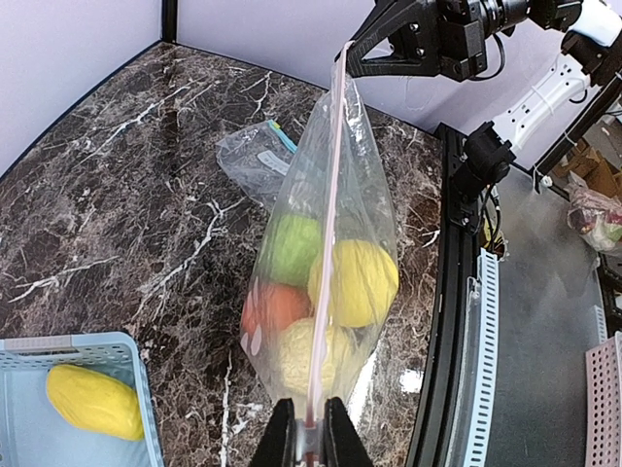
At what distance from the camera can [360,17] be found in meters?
0.58

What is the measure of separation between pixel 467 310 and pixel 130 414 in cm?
45.8

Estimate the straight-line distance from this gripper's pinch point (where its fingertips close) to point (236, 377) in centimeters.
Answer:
28.1

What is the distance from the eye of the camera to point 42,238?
1.183 feet

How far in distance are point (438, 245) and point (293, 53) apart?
527mm

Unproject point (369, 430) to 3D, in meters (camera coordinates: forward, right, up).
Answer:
(0.338, 0.078, -0.227)

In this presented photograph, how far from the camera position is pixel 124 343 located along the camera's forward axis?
258 millimetres

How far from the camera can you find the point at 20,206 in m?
0.37

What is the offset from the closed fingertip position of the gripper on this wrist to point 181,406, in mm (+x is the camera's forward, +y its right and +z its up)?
(218, -133, -129)

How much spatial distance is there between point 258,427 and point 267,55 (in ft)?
2.46

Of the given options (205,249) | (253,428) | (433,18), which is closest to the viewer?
(433,18)

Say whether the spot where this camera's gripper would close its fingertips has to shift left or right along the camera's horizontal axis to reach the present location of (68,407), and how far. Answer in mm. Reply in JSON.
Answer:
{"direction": "left", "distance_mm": 224}

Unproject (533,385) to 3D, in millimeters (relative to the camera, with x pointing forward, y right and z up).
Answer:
(407, 367, -240)

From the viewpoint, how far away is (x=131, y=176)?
44.8 centimetres

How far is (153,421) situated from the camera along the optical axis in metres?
0.26

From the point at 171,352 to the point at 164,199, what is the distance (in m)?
0.21

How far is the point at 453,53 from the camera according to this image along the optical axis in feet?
0.68

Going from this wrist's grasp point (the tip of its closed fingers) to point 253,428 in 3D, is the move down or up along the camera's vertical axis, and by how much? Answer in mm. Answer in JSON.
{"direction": "down", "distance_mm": 154}

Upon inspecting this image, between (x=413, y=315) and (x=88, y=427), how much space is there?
41.3 cm

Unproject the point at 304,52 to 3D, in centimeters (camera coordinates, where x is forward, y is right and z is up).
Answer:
(68.0, 0.4, 41.4)

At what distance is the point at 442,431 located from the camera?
351mm

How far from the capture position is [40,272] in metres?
0.34

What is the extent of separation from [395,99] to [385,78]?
0.06 meters

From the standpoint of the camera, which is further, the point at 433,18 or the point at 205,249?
the point at 205,249

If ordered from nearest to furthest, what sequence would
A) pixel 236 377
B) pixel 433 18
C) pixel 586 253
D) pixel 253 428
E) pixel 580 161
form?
1. pixel 433 18
2. pixel 253 428
3. pixel 236 377
4. pixel 586 253
5. pixel 580 161

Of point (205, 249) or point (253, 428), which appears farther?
point (205, 249)
